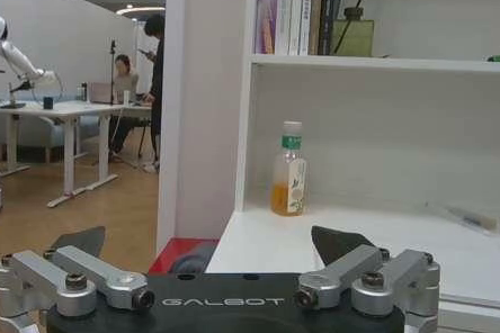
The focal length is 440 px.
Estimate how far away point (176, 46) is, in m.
1.218
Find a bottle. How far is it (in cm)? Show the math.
Position in the image: (288, 174)
Edge pixels: (286, 215), (291, 122)
Apparent span = √((291 − 286)² + (215 − 122)²) = 93 px
Physical span ≈ 20.2 cm
Depth = focal length × physical span / apparent span = 440 × 20.2 / 93 = 95.6 cm
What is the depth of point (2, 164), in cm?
484.0
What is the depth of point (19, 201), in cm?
356.1
